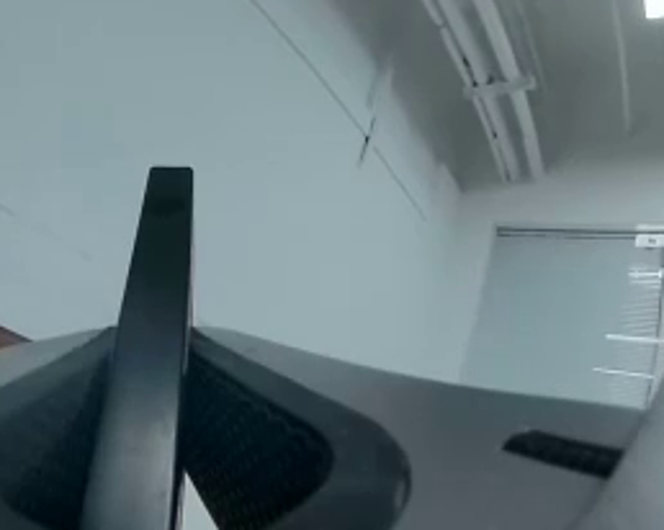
<question>I need to know: is the surface at column 374, row 81 over 1 m from the camera? (Y/N)</question>
<answer>Y</answer>
<question>In this image, which is closer: the surface at column 104, row 240 or the surface at column 418, row 122?</question>
<answer>The surface at column 104, row 240</answer>
<question>what depth is the surface at column 451, row 356 at
[meters]</question>
<answer>About 2.84 m</answer>
<question>How far is the surface at column 312, row 101 from me, looking through this camera in meters?</question>
<answer>About 1.61 m</answer>
<question>I want to know how far the surface at column 425, row 109 is from the camera. [meters]</question>
<answer>About 2.68 m</answer>
<question>Would you say the surface at column 55, row 101 lies more than 0.3 m from where the camera is? (Y/N)</question>
<answer>Y</answer>
